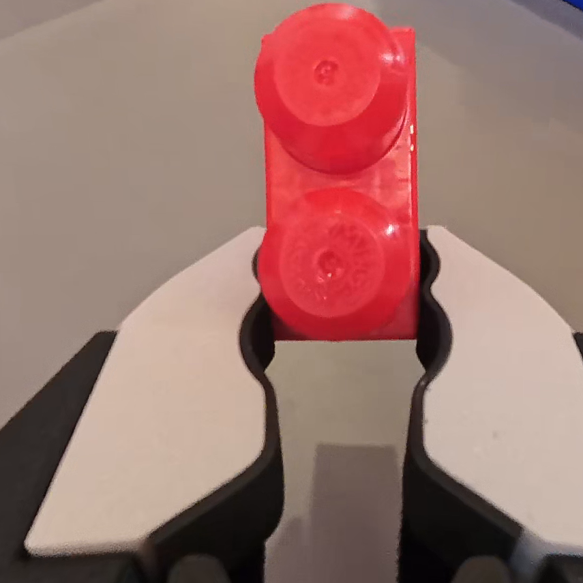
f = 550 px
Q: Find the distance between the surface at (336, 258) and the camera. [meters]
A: 0.091 meters, roughly.
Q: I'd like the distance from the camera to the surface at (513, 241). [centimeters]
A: Around 27.3 centimeters.
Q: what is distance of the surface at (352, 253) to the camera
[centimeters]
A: 9.1 centimeters, roughly.
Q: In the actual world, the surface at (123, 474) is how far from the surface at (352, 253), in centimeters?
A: roughly 4.7 centimeters
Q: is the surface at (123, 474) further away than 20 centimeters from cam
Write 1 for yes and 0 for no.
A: 0
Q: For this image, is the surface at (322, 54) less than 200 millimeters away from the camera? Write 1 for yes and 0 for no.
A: 1
